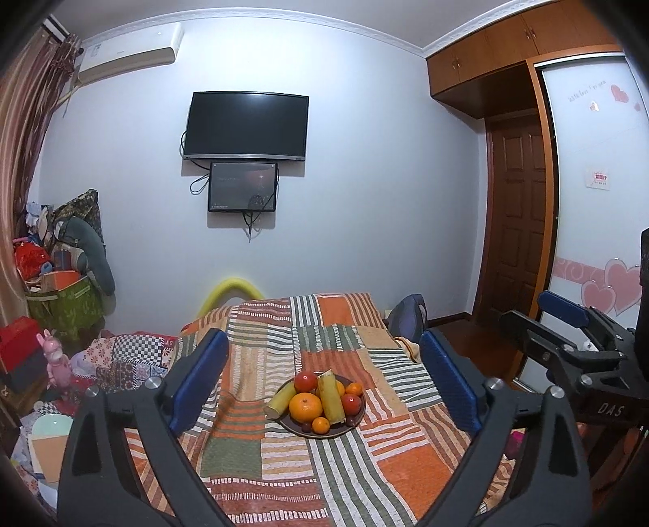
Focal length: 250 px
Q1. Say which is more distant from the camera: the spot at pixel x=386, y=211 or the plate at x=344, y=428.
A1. Farther: the spot at pixel x=386, y=211

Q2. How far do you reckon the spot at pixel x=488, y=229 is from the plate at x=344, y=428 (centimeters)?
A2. Just about 221.5 cm.

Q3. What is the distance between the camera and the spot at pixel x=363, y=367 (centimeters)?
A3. 62.5 cm from the camera.

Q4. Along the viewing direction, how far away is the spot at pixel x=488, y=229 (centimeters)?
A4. Approximately 193.7 cm.

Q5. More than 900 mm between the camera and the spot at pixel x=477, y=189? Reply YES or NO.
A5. YES.

